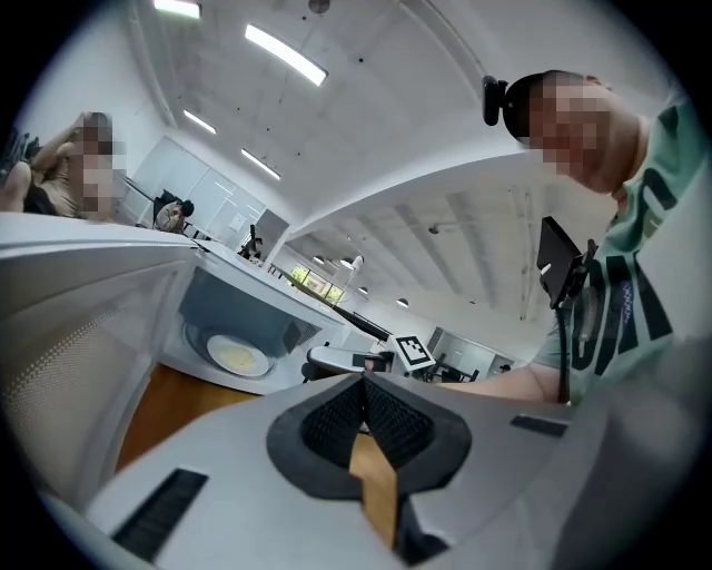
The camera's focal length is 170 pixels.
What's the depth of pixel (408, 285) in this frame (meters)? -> 7.461
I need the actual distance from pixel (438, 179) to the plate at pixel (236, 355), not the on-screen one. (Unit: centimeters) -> 144.9
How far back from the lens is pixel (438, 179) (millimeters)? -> 1013
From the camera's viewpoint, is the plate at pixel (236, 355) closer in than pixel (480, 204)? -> Yes
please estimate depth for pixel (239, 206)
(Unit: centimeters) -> 392.1
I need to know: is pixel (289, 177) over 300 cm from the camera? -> Yes
